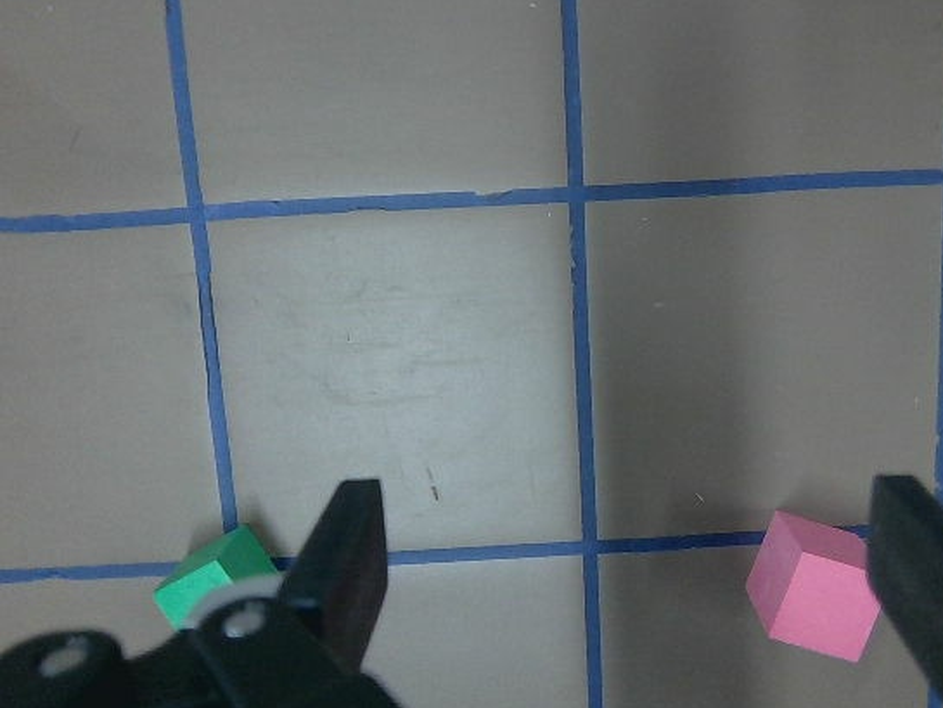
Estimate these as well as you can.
Q1. What direction, left or right, puts the gripper in line with the pink cube at (808,592)?
A1. Right.

Q2. how far the green cube at (236,558) from gripper fingers
A2. ~43.2 centimetres.

Q3. Identify whether the end effector should move up or down in the wrist image to point at the pink cube at (808,592).
A3. Down.

Q4. How far forward must the end effector still travel before its fingertips come level with the pink cube at (808,592)?
A4. ~29.6 centimetres.

